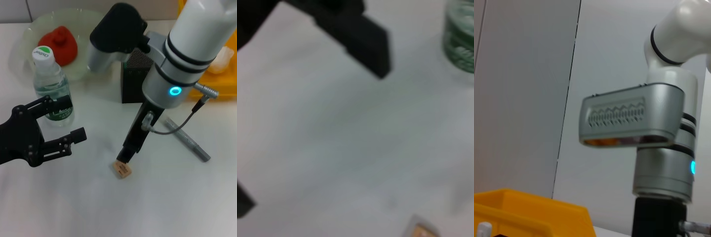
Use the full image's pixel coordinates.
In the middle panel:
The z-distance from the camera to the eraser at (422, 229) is 8.9 inches.
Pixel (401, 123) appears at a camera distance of 10.1 inches.
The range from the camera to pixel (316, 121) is 10.9 inches.
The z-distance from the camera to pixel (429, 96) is 10.2 inches.
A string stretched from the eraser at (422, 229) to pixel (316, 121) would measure 5.1 inches.
